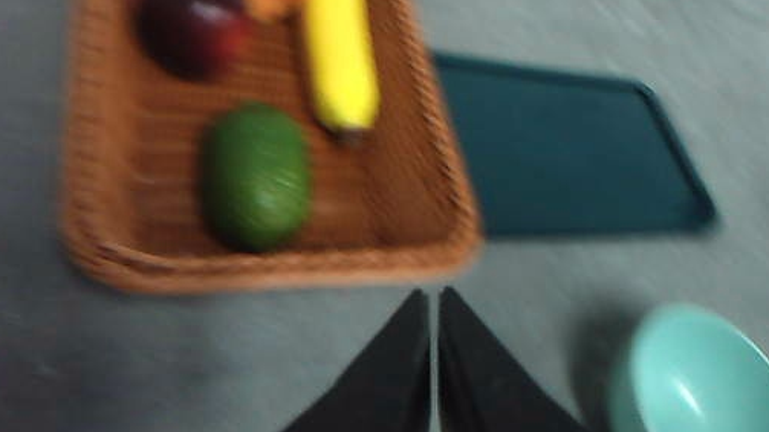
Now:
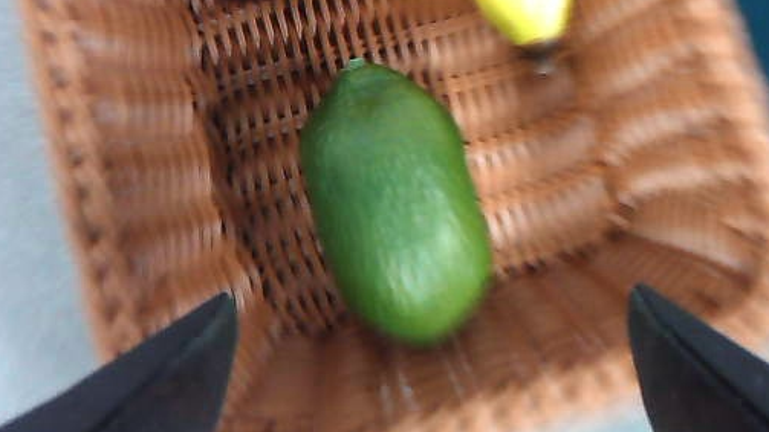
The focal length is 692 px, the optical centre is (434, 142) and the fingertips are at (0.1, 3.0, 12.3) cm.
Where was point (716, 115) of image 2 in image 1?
[438, 161]
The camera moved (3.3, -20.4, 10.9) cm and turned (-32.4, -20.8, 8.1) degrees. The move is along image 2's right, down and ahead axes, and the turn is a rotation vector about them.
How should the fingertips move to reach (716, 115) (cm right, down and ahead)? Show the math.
In image 1: (438, 161)
Lens distortion: small
Without the rotation = (438, 161) rotated by (32.4, 20.8, -8.1) degrees = (703, -314)
Disparity in y = -314 − 115 = -429 px
Pixels from centre = -314 − 142 = -456 px
Depth = (focal length × move down − pixels from centre × move ahead) ÷ disparity = (692 × (-20.4) − (-456) × 10.9) ÷ (-429) = (-14116.8 − (-4970.4)) ÷ (-429) = -9146.4 ÷ (-429) = 21.3 cm
Right of the camera = (x − centre x) × depth ÷ focal length = (716 − 434) × 21.3 ÷ 692 = 8.7 cm
Down from the camera = (y − centre y) × depth ÷ focal length = (115 − 142) × 21.3 ÷ 692 = -0.8 cm
From the fingertips = (right, down, depth) − fingertips = (8.7, -0.8, 21.3) − (0.1, 3.0, 12.3) = (8.6, -3.8, 9.0) cm
Would closing now pinch that exact spot? no
